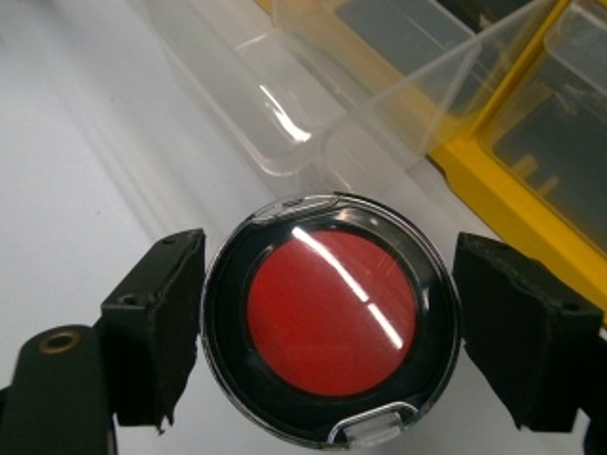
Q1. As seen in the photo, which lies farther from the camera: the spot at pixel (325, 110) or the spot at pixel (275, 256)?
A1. It's the spot at pixel (325, 110).

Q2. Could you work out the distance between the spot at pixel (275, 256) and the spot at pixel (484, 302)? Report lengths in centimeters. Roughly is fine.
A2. My estimate is 4 cm.

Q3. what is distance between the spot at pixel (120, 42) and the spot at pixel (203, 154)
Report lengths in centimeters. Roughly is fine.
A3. Roughly 10 cm.

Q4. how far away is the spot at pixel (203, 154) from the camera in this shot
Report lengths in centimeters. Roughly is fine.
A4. Somewhere near 23 cm.

